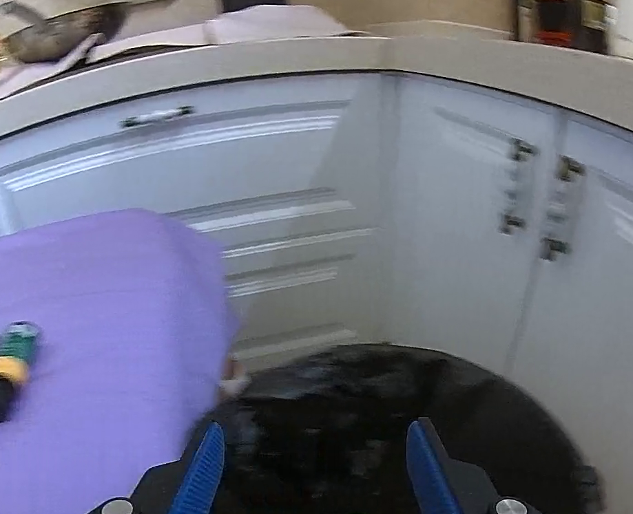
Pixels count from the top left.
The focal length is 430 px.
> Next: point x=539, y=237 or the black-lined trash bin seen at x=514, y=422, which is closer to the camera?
black-lined trash bin seen at x=514, y=422
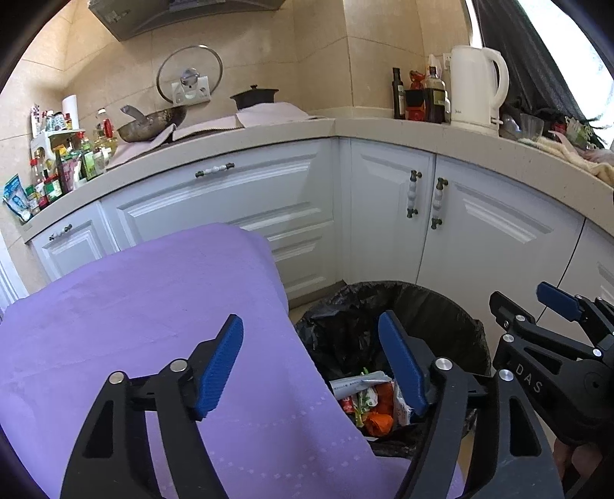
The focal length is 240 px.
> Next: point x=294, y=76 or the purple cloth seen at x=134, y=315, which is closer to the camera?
purple cloth seen at x=134, y=315
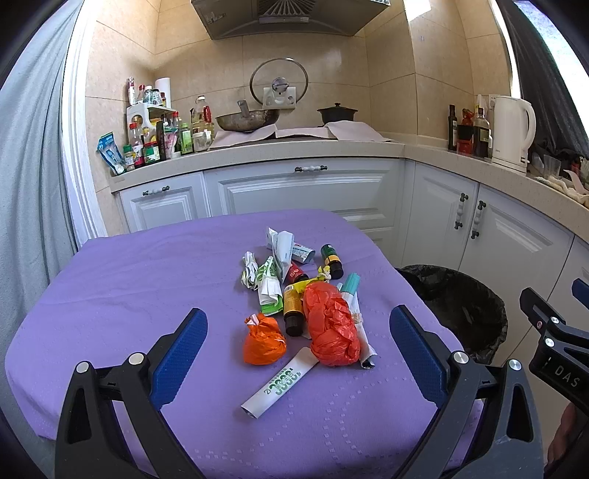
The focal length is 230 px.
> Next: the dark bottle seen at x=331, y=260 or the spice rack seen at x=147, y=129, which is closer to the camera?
dark bottle
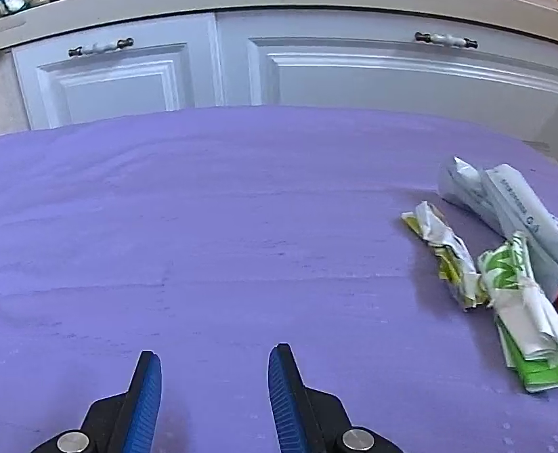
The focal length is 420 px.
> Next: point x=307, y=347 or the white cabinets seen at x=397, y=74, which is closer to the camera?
point x=307, y=347
